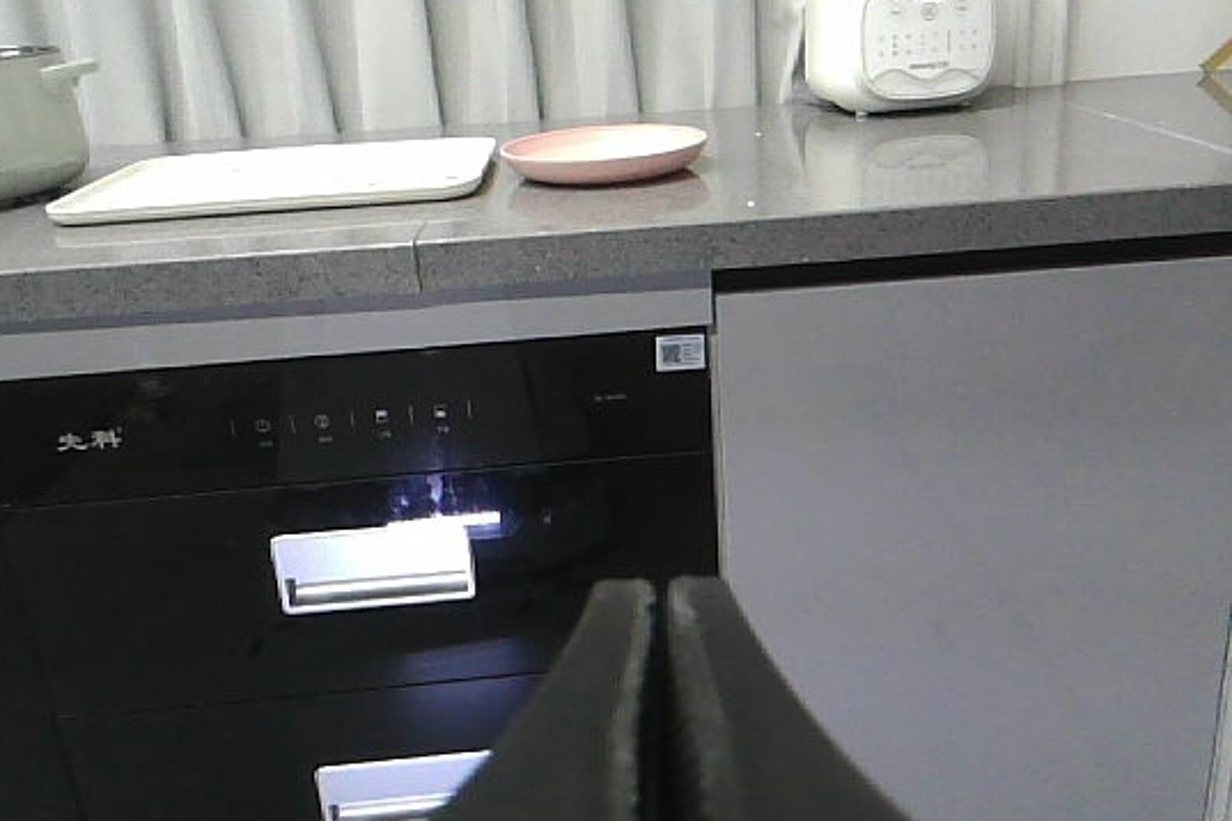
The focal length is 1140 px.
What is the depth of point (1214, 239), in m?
0.923
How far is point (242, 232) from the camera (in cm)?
93.4
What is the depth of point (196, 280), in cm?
86.7
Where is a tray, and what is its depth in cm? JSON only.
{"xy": [320, 175], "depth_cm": 112.9}
